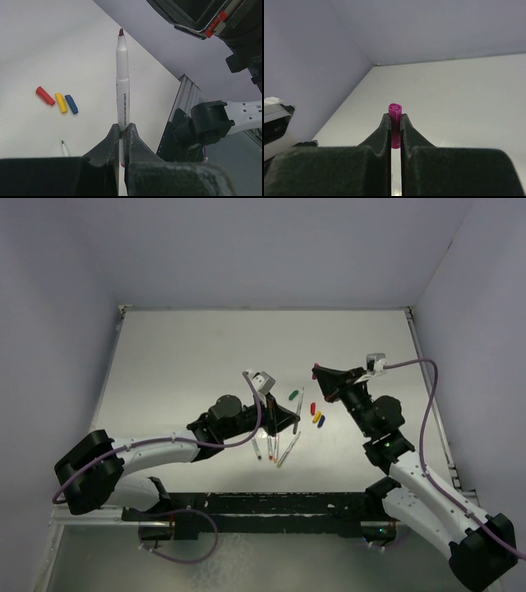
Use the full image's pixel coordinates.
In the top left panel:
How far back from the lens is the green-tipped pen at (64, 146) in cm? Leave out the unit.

28.4

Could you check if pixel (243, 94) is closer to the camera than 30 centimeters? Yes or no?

No

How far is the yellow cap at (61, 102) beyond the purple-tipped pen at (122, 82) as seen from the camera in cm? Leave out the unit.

20.3

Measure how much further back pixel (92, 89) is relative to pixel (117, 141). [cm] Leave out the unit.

28.5

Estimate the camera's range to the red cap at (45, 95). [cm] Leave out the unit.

30.8

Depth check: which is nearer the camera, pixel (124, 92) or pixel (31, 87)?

pixel (124, 92)

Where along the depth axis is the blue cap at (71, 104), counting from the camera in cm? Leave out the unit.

32.9

